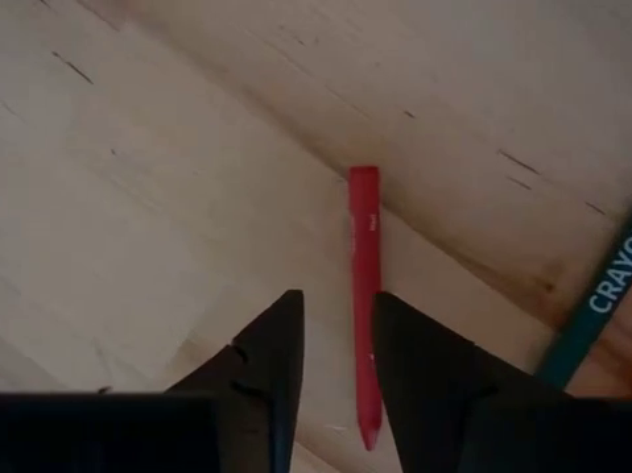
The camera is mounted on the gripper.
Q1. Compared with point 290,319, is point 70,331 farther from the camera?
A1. yes

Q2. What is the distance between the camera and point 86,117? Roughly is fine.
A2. 13 centimeters

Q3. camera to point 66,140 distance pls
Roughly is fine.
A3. 13 centimeters

